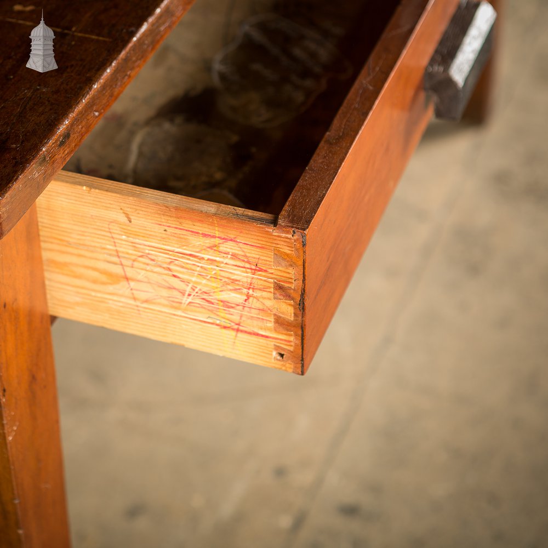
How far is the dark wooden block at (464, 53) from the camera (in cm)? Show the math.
Opposite edges: (487, 2), (435, 117)
Real span ≈ 10.3 cm
Span in pixels = sqrt((487 - 435)^2 + (117 - 2)^2) = 126 px
Focal length ≈ 1740 px
Depth = focal length * real span / span in pixels = 1740 * 10.3 / 126 = 142.2 cm
